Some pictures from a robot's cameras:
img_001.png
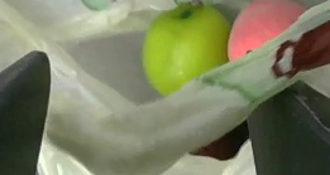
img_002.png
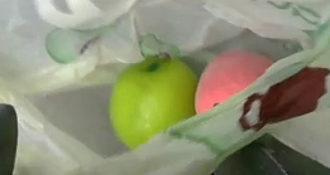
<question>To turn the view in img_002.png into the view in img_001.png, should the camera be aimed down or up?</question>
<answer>down</answer>
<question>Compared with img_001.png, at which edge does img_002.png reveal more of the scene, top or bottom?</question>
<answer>top</answer>
